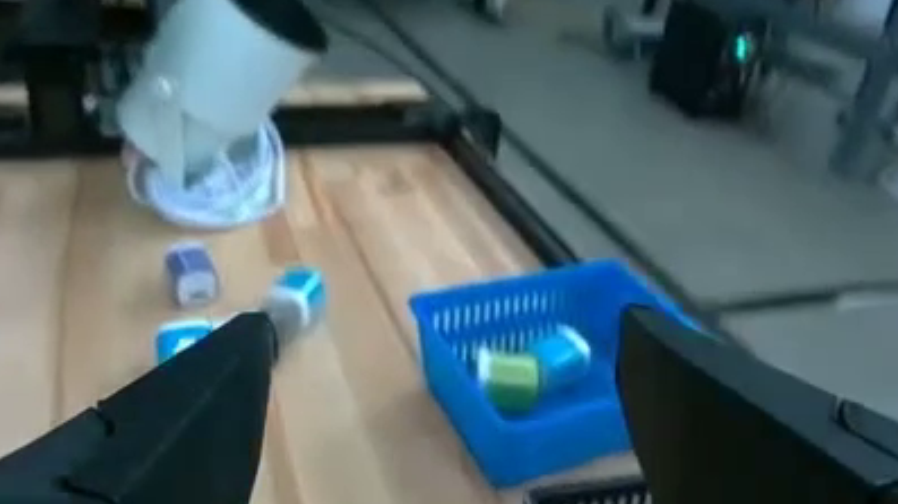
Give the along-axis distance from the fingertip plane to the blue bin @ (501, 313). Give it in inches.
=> 12.4
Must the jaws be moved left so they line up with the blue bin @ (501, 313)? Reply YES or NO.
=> NO.
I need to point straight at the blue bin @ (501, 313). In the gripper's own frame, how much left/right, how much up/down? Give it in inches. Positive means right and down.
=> [2.3, 6.1]
